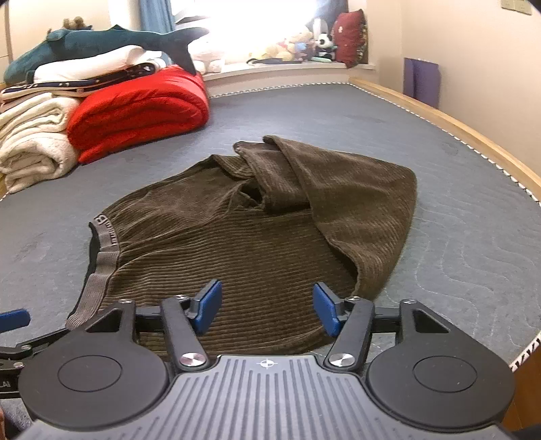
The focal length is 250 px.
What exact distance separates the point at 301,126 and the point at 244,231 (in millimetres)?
559

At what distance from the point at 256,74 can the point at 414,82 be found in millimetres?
895

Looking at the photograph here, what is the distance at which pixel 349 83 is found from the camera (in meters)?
1.349

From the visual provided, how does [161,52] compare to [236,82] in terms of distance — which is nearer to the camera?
[161,52]

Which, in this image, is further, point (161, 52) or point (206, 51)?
point (206, 51)

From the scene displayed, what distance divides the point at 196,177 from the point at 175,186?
0.056 metres

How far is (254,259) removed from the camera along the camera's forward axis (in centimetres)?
37.1

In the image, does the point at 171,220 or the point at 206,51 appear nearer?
the point at 171,220

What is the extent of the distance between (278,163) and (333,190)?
136 mm

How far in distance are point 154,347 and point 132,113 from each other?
866 millimetres

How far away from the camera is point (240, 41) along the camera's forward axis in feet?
5.031

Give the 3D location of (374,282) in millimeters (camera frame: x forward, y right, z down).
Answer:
(292, 137, 66)

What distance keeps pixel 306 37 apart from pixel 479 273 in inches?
66.01

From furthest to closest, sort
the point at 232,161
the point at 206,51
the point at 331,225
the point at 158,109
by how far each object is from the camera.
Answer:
the point at 206,51, the point at 158,109, the point at 232,161, the point at 331,225

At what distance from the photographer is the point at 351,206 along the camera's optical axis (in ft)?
1.356

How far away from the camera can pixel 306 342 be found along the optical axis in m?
0.267

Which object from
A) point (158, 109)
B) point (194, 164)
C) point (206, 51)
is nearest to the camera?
point (194, 164)

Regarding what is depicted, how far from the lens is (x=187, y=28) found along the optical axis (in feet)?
2.558

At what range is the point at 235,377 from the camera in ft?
0.174

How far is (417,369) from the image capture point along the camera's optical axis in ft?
0.160

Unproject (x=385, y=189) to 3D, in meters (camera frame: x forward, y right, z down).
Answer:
(0.431, 0.225, -0.074)

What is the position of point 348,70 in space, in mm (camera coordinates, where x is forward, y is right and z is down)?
(1320, 528, -1003)

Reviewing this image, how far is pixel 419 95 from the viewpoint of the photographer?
1045 millimetres
